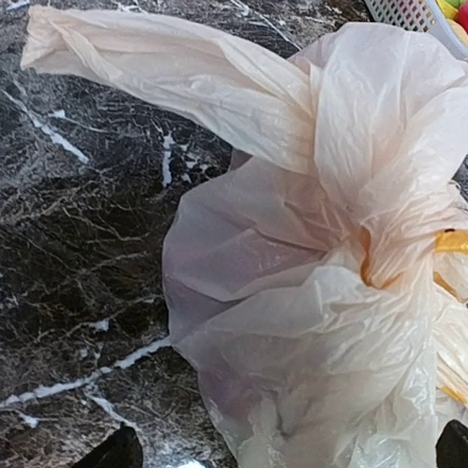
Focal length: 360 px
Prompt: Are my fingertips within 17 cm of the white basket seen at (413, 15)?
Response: nope

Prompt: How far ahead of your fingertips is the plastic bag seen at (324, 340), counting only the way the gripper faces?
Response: 0.9 cm

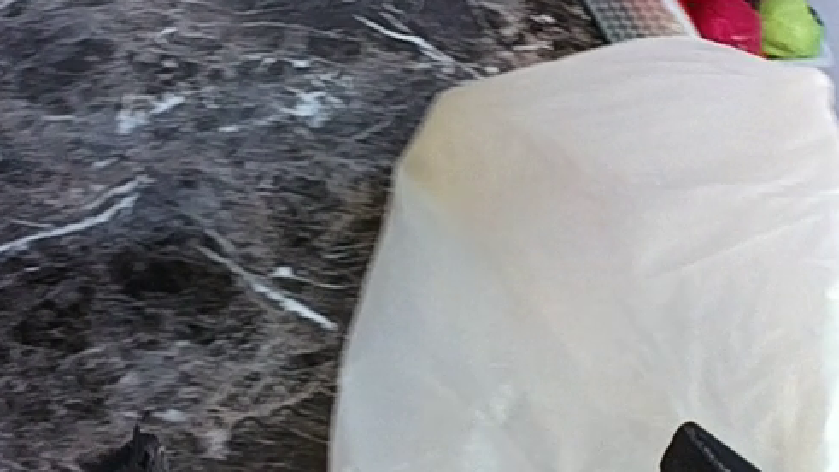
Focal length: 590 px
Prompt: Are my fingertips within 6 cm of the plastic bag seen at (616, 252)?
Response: nope

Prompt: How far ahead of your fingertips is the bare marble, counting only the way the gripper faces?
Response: 25.9 cm

